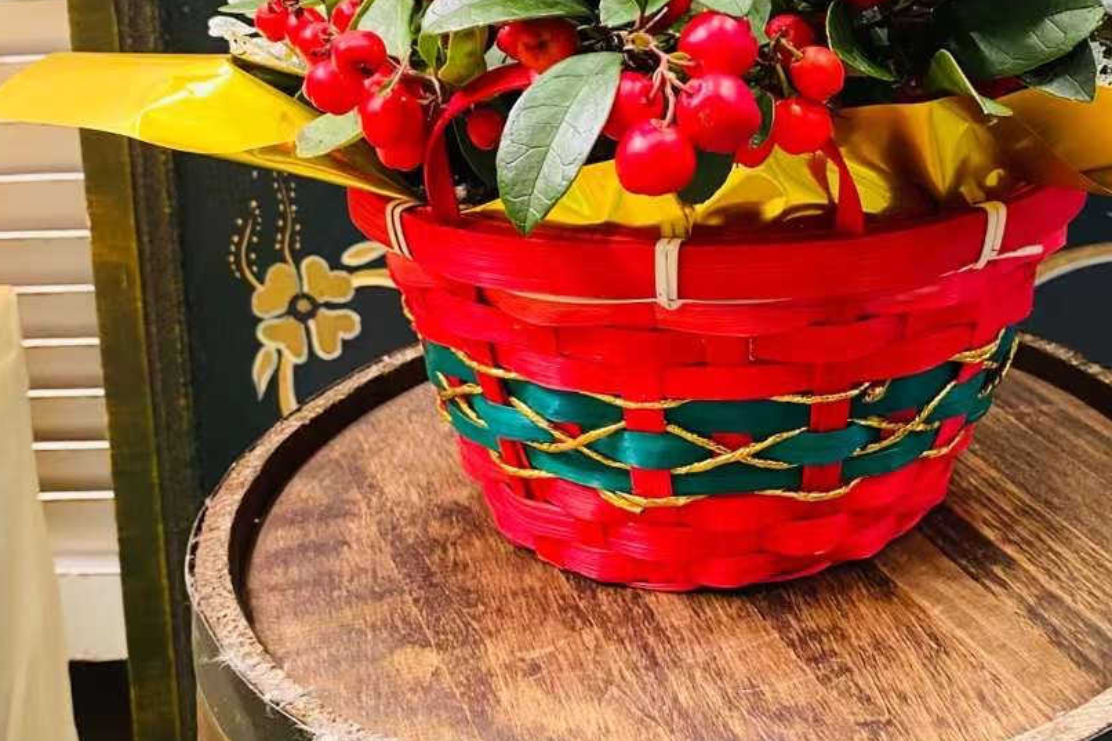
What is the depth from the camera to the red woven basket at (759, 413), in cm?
72.9
